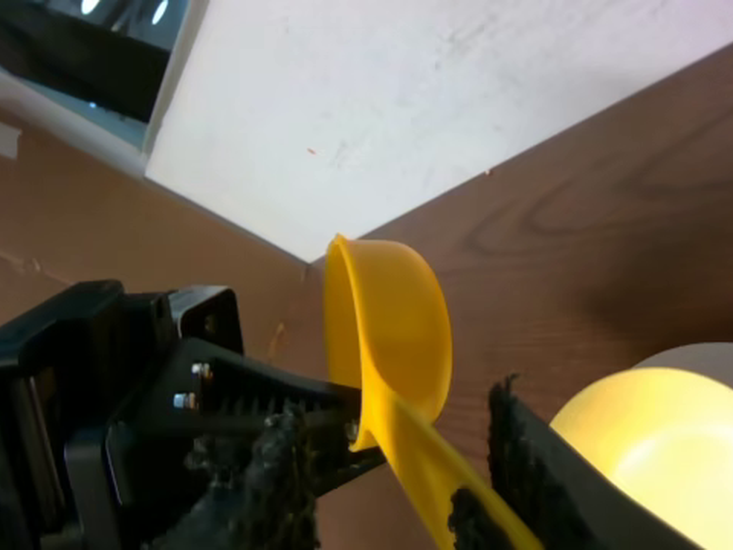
How far ahead, along the approach direction, is the yellow scoop at pixel <388, 327> from the gripper fingers? (Unit: inches) approx. 2.0 inches
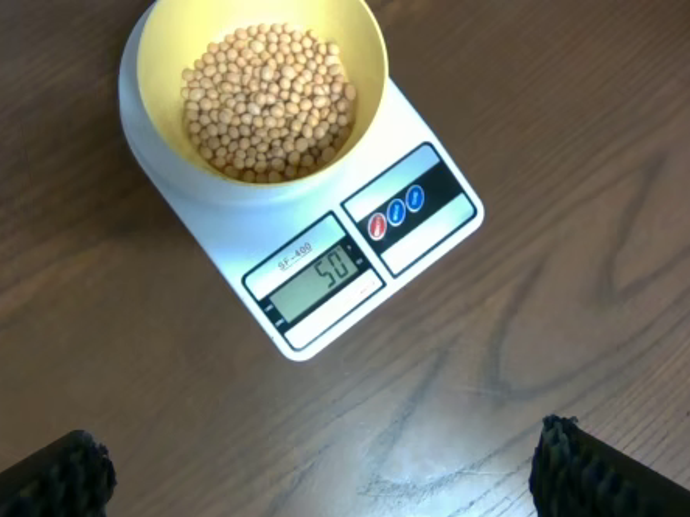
How far ahead, along the approach direction, is the white scale at pixel <316, 250> from the gripper fingers? (Unit: inches) approx. 8.0 inches
